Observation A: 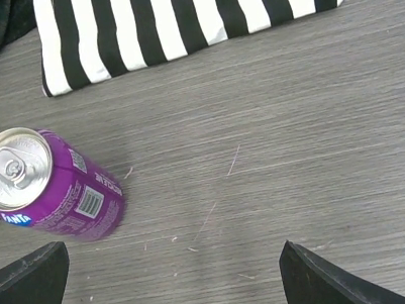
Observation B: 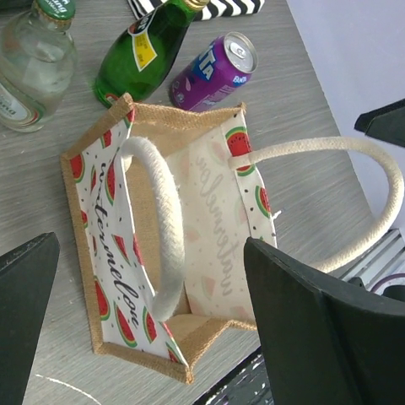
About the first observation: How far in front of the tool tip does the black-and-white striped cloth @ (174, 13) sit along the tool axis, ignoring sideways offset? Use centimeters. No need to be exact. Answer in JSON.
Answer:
{"result_cm": 28}
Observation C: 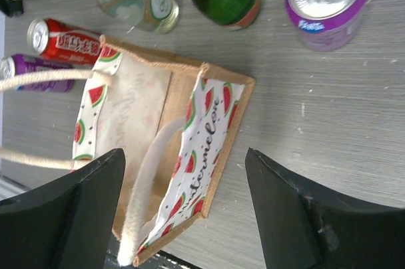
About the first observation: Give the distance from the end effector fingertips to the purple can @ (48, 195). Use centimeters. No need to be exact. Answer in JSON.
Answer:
{"result_cm": 12}
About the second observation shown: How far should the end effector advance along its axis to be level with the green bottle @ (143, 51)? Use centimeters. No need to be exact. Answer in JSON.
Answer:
{"result_cm": 24}
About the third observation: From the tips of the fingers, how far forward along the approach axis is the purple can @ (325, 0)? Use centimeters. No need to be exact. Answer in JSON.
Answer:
{"result_cm": 13}
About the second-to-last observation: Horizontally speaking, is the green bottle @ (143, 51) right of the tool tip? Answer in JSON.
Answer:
{"result": false}
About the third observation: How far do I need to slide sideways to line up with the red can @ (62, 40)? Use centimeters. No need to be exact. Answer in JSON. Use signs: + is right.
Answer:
{"right_cm": -19}
